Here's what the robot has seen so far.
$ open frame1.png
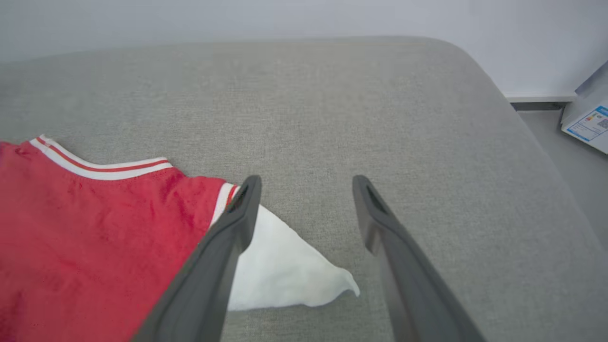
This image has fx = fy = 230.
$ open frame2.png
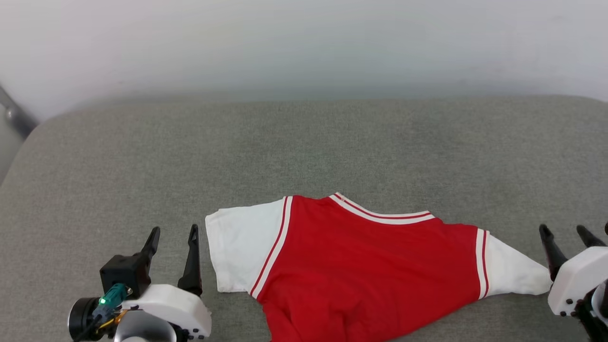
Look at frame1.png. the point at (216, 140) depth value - 240 millimeters
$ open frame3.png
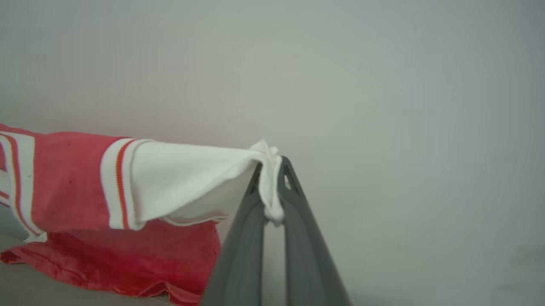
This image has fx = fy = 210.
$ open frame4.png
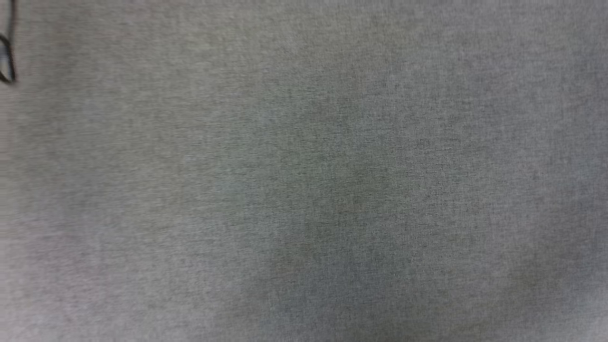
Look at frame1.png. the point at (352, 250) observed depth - 190 millimeters
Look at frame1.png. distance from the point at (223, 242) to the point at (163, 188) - 160 millimeters
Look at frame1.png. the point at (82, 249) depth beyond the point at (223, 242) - 101 millimeters
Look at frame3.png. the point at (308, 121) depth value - 242 millimeters
